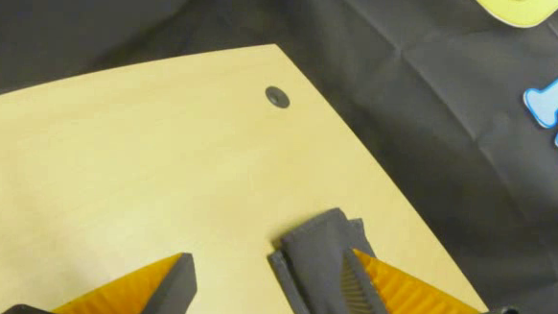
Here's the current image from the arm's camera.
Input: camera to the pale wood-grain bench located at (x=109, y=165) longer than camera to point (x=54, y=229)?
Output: Yes
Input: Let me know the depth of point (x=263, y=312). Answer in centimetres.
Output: Estimated at 34.7 cm.
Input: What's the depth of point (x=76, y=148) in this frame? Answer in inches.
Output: Its depth is about 12.4 in.
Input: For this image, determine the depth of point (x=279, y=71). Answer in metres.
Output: The camera is 0.648 m from point (x=279, y=71).
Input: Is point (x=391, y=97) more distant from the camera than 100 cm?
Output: No
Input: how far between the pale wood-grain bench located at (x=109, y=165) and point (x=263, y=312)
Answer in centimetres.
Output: It comes to 28.3 cm.
